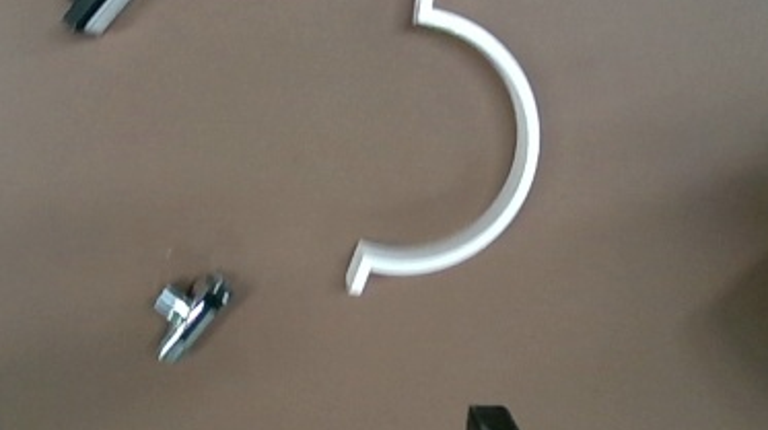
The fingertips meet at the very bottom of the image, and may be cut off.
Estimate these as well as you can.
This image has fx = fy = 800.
(1) What distance along the pointing axis separates the jaws from the silver fitting seen at 194,303, in centimeters? Tell me briefly.
Solution: 32.7 centimetres ahead.
(2) Tell me the sideways distance I'd have to cover to line up with the silver fitting seen at 194,303. Report lengths in centimeters. Tell me briefly.
Solution: Approximately 4.7 centimetres left.
